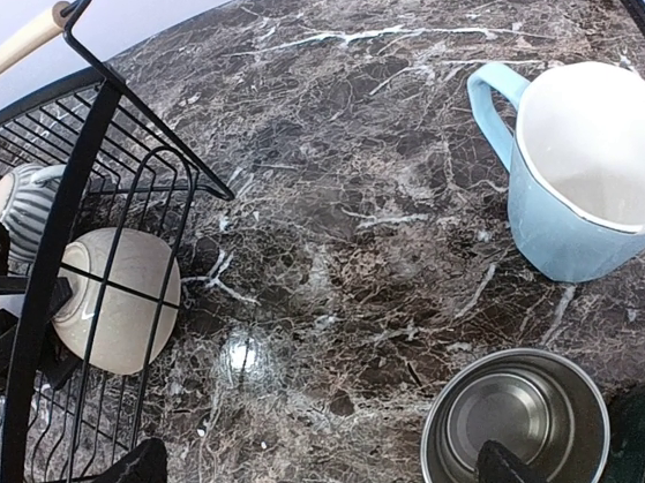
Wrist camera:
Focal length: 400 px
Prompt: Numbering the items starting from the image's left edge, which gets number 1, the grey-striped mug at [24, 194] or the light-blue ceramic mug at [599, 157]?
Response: the grey-striped mug

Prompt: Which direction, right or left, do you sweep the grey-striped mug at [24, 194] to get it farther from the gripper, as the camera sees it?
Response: left

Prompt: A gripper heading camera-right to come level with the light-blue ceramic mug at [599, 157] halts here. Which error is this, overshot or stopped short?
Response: stopped short

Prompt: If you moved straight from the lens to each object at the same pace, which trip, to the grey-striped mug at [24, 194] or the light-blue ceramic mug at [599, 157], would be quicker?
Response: the light-blue ceramic mug

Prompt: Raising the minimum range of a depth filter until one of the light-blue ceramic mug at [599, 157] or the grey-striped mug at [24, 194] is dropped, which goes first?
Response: the light-blue ceramic mug

